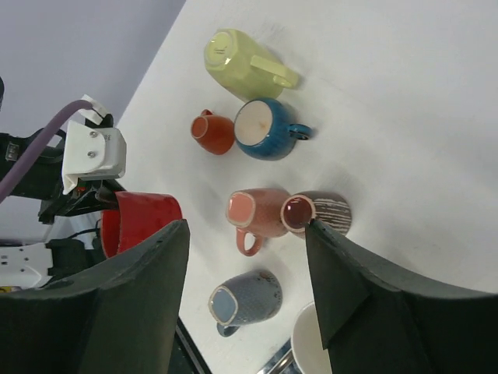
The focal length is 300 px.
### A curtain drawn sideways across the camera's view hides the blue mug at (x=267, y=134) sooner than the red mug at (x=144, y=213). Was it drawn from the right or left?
right

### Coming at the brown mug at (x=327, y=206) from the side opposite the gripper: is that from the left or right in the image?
right

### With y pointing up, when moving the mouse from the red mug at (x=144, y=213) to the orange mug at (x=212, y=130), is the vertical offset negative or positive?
positive

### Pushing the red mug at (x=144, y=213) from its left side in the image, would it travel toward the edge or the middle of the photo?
the middle

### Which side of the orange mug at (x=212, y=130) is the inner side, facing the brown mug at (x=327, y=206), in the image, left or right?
right

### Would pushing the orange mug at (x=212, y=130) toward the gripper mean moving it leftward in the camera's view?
no

